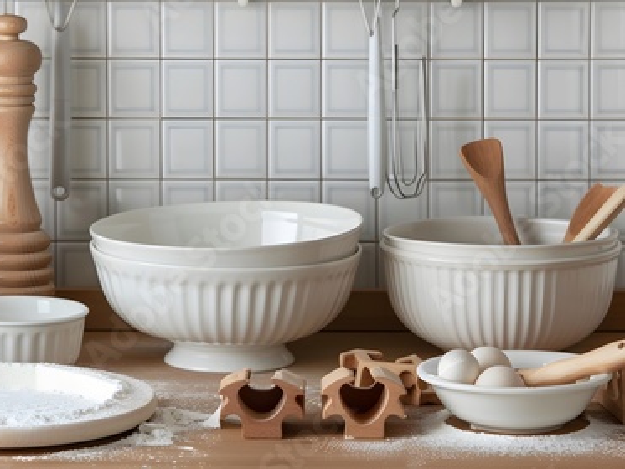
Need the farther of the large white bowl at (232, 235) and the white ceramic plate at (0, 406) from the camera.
the large white bowl
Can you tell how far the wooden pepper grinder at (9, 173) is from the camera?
7 ft
